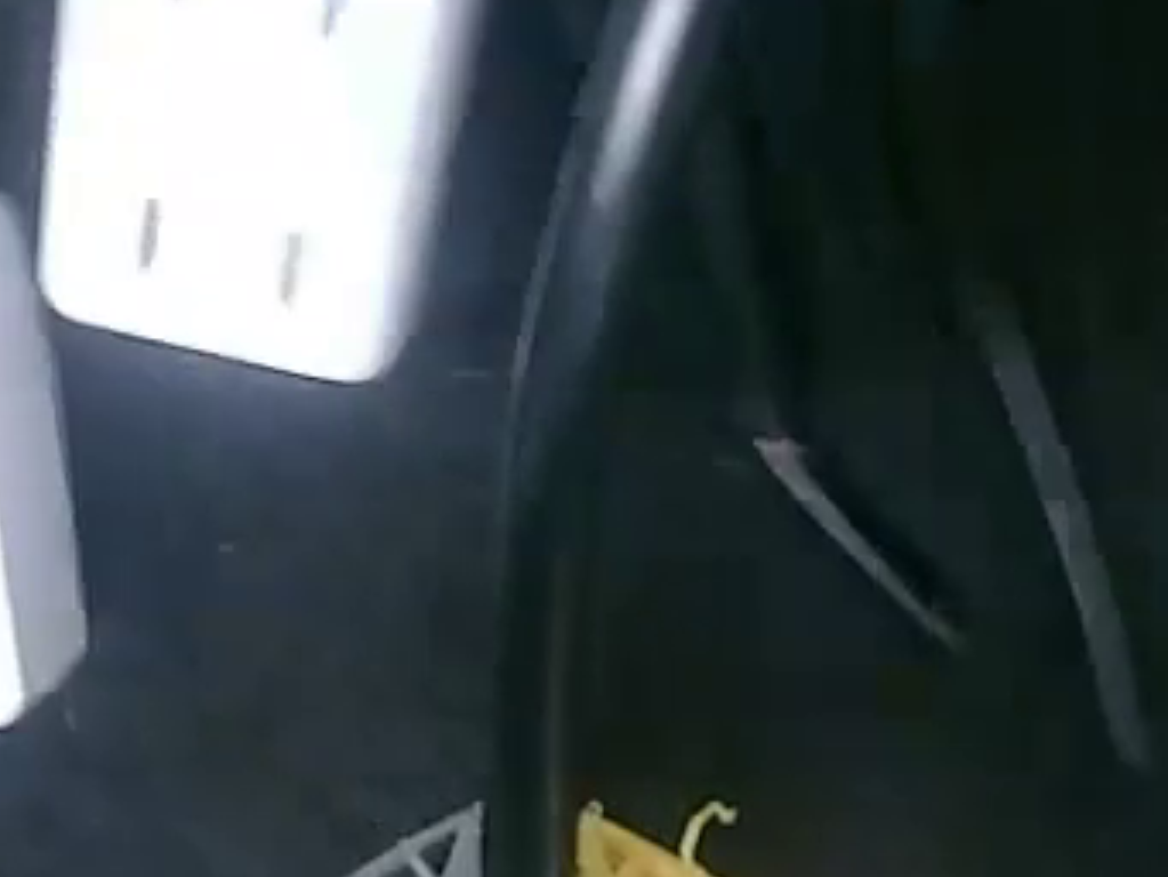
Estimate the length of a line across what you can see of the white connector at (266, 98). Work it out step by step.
Physical size: about 3.4 cm
Edge pixels: (57, 80), (456, 115)
Apparent size = sqrt((456 - 57)^2 + (115 - 80)^2) = 401 px
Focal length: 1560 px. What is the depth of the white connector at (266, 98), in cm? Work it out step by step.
Depth = focal length * physical size / apparent size = 1560 * 3.4 / 401 = 13.2 cm
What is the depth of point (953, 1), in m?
0.147
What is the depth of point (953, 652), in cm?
17.2
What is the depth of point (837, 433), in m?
0.163
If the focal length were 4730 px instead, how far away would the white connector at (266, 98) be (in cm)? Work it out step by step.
Depth = focal length * physical size / apparent size = 4730 * 3.4 / 401 = 40.1 cm
